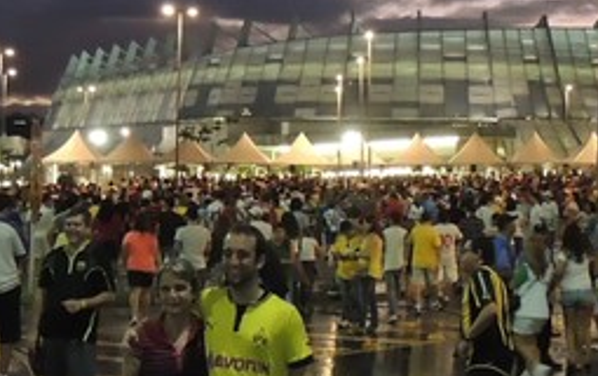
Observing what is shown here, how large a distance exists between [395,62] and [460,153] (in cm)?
3599

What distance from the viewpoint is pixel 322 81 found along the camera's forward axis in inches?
2977

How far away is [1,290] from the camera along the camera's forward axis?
974 cm

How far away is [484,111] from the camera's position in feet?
237

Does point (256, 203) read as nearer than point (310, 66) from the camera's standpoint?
Yes

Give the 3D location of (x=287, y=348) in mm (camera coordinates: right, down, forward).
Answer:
(-51, 701, 5297)

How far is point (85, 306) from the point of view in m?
8.45

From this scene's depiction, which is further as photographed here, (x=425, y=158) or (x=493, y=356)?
(x=425, y=158)

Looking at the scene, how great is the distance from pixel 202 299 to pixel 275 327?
38 centimetres

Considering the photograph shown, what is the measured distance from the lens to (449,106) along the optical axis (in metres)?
72.5

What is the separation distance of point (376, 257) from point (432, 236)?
40.9 inches

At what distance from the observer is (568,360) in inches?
517

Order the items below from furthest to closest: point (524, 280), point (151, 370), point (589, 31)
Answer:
point (589, 31) → point (524, 280) → point (151, 370)

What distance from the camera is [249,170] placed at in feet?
170

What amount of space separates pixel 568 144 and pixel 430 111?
8245 millimetres

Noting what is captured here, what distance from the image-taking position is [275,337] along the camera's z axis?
5.28 meters

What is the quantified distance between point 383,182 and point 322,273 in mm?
17740

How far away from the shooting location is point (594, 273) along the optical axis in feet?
48.3

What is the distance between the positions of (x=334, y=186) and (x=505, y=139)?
114 feet

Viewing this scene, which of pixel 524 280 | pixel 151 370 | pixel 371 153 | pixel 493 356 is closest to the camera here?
pixel 151 370

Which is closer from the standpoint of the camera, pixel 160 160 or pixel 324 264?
pixel 324 264

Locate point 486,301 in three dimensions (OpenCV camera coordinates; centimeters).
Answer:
(122, 74, 796)

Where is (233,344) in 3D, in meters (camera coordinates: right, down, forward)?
(-0.29, 0.68, 5.27)
